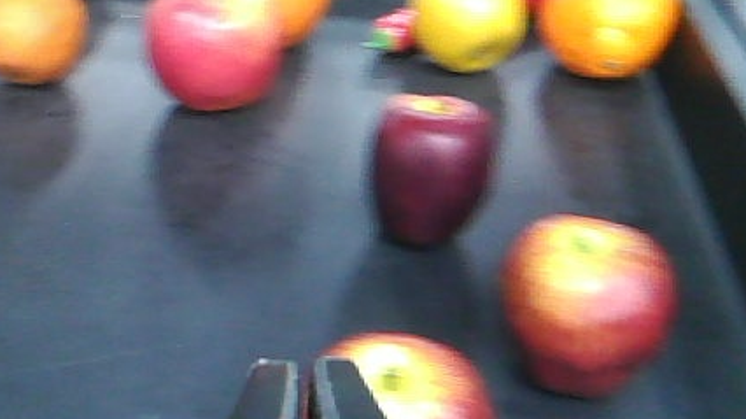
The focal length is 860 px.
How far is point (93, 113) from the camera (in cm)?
62.4
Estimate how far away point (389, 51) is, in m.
0.715
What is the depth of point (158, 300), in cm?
46.7
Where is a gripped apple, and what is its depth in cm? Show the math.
Position in the image: (589, 284)
Edge pixels: (589, 218), (589, 397)
Size in the image = 397 - 218 = 179 px
Actual size ≈ 8.3 cm
Depth = focal length × actual size / size in the image = 860 × 8.3 / 179 = 39.9 cm
